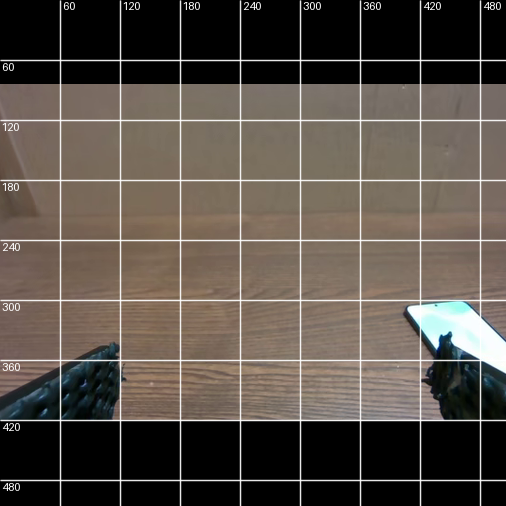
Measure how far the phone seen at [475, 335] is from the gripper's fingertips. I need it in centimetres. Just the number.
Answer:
30.7
